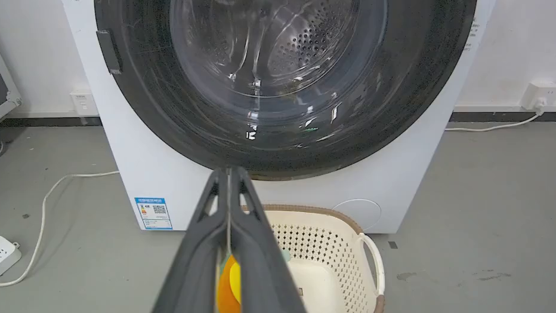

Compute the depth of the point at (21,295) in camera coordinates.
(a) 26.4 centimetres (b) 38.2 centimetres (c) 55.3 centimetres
(c)
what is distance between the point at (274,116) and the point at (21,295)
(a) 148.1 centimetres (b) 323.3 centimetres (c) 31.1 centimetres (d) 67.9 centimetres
(d)
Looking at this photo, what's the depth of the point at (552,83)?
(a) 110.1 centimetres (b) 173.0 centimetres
(a)
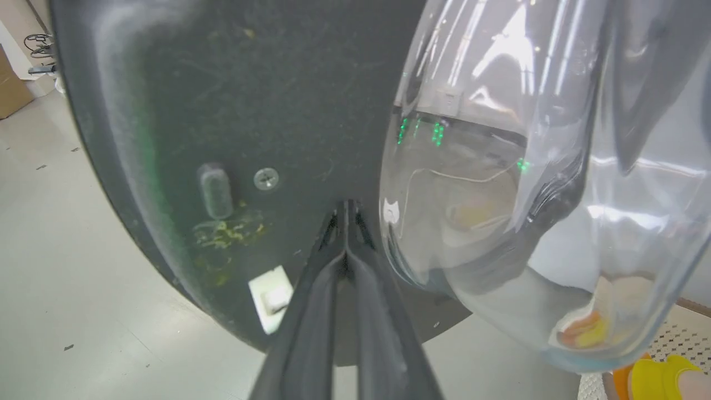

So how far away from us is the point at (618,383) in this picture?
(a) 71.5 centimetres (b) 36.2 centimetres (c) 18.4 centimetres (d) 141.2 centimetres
(b)
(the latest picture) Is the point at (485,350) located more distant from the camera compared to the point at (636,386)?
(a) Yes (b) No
(a)
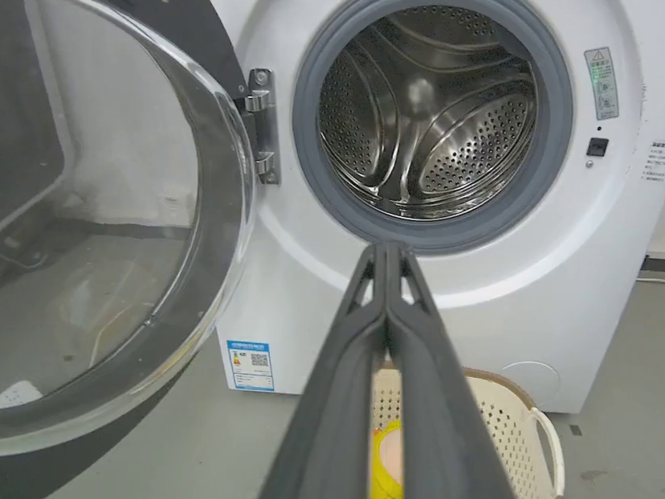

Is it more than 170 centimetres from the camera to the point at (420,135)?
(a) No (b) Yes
(a)
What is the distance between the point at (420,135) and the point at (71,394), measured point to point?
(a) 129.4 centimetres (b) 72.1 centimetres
(b)
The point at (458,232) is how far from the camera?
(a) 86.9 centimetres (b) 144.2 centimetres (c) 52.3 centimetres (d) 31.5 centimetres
(c)
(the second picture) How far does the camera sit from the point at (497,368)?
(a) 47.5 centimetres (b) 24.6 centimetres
(a)
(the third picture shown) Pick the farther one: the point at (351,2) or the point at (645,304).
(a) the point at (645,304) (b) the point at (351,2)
(a)
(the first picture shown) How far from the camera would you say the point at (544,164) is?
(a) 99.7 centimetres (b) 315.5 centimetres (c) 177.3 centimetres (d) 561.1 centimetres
(a)
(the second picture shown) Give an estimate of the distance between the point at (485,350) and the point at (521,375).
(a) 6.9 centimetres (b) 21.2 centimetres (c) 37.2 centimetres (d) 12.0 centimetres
(a)
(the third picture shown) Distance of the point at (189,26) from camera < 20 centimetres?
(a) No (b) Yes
(a)
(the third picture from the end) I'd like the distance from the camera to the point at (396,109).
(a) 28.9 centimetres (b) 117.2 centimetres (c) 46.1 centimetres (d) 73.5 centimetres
(c)
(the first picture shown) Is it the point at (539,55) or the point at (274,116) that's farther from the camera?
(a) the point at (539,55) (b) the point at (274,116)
(a)
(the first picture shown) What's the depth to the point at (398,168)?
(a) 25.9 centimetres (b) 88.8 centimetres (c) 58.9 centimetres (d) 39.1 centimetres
(c)
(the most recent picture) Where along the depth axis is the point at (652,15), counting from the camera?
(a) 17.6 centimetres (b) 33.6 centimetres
(b)
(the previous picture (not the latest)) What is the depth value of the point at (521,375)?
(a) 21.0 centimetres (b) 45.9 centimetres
(b)
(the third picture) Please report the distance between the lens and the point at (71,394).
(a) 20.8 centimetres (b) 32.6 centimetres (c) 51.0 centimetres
(b)
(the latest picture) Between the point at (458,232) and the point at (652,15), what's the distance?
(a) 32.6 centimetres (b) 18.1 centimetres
(a)
